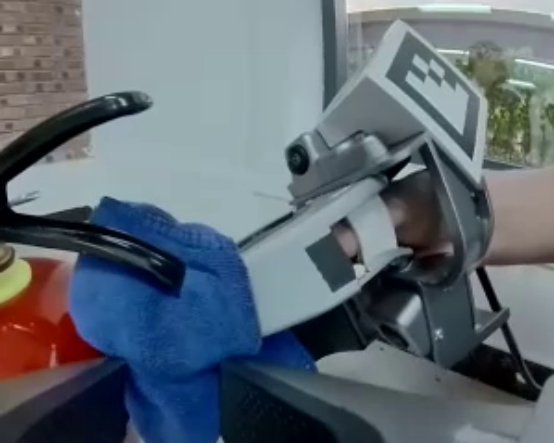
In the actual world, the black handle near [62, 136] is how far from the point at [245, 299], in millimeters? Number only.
82

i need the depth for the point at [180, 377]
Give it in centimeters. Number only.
8.4

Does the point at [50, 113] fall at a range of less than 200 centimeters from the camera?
yes

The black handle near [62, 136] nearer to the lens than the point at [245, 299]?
yes

